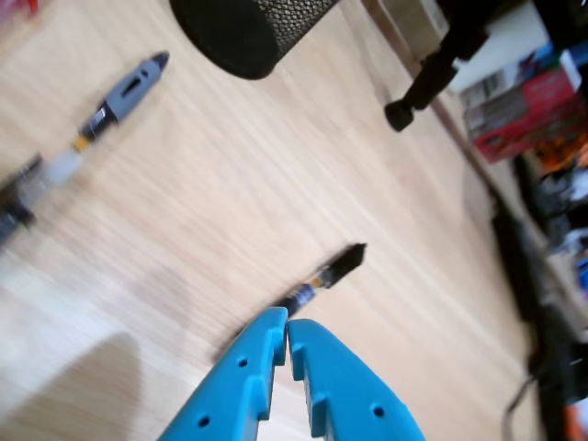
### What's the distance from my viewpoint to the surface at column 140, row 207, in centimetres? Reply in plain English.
The estimated depth of the surface at column 140, row 207 from the camera is 15 cm.

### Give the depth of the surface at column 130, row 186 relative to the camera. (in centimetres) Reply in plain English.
The distance between the lens and the surface at column 130, row 186 is 15 cm.

